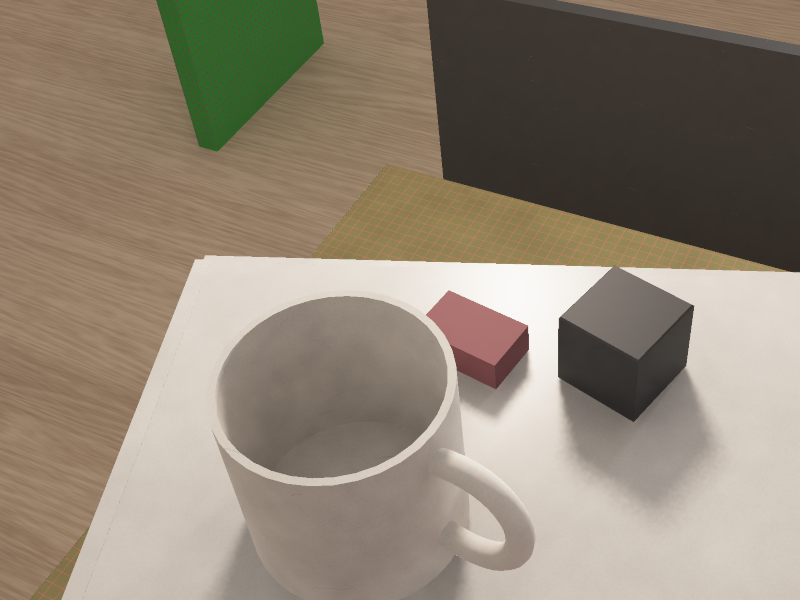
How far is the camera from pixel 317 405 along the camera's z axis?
43.9cm

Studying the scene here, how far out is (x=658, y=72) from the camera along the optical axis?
125.6 cm

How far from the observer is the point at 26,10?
3419 mm

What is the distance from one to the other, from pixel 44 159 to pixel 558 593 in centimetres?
269.9

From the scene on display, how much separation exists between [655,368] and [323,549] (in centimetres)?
15.4

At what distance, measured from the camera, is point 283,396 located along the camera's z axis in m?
0.424

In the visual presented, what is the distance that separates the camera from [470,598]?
39.5cm

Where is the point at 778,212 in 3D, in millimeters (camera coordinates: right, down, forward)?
(457, -106, 1308)

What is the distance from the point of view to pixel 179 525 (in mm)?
430

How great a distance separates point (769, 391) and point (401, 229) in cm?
84.3

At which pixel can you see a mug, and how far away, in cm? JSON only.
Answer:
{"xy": [346, 418], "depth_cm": 45.0}

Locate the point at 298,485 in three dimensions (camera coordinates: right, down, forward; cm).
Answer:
(-3.2, 5.9, 34.2)

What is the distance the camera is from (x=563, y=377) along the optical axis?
45.9 cm

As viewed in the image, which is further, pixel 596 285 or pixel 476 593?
pixel 596 285

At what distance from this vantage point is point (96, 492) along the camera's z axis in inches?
82.09

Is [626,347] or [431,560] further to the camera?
[626,347]

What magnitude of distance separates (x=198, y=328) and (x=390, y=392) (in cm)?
11.8

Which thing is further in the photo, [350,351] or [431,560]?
[350,351]
